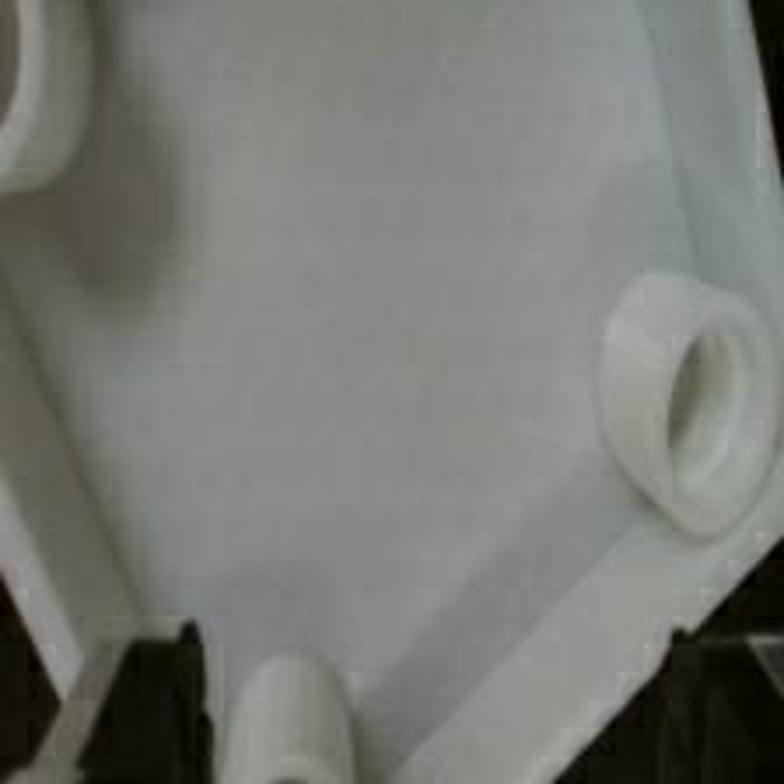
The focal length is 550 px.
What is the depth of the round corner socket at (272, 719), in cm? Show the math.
Physical span ≈ 2.9 cm
Edge pixels: (232, 719), (348, 719)
Span in pixels = 348 - 232 = 116 px
Distance = focal length × physical span / span in pixels = 550 × 2.9 / 116 = 13.8 cm
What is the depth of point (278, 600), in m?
0.144
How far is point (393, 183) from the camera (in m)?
0.137
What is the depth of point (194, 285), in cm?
13.2
